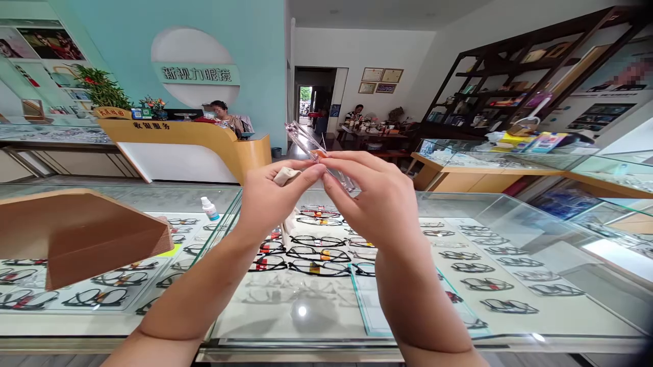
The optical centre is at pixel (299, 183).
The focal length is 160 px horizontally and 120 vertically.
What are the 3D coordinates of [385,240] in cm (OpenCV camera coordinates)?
(8.2, 7.3, 15.2)

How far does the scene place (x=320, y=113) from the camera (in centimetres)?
575.2

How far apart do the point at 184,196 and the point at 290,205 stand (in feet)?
3.310

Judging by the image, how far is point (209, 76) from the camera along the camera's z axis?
2.471m

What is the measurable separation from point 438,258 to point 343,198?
0.769 m

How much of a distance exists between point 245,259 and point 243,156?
1.971 m

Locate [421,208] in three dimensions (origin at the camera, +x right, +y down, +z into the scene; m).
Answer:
(0.686, 0.193, 0.897)

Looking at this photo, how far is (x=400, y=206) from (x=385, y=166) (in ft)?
0.179

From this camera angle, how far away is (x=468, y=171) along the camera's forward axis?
1775 mm

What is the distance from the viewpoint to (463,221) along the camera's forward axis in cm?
84.9

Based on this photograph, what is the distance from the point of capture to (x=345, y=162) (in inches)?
6.77

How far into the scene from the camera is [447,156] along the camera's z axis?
78.17 inches

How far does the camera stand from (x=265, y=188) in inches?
6.96

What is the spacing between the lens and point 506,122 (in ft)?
6.086

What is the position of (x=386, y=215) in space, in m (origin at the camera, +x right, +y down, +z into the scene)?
(0.077, 0.039, 0.141)

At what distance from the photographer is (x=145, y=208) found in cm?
85.5
